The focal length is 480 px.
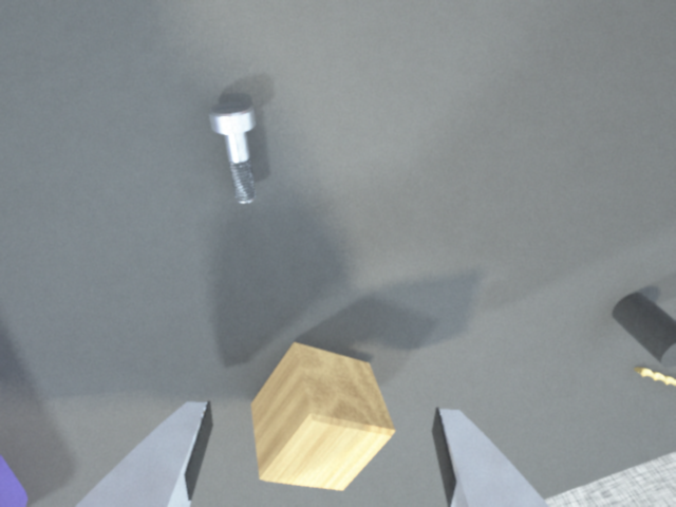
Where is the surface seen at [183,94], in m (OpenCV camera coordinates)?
(-0.033, -0.034, 0.104)

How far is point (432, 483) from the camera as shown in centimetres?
22.4

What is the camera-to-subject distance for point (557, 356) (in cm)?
19.1

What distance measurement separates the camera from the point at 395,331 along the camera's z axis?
16.1 cm

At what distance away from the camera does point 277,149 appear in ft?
0.38

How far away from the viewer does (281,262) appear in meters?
0.13

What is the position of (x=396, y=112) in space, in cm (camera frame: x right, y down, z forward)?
(1.4, -3.4, 11.8)

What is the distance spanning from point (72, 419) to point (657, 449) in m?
0.28

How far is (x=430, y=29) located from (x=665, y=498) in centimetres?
67.7

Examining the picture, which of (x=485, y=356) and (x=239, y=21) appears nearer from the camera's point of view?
(x=239, y=21)

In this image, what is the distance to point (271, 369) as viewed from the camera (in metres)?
0.16

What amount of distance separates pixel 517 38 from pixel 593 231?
0.07 meters

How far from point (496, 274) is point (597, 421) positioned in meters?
0.12

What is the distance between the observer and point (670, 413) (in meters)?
0.24

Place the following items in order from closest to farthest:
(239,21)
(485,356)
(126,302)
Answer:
(239,21), (126,302), (485,356)

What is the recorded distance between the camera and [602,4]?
115mm

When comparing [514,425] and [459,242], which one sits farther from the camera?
[514,425]
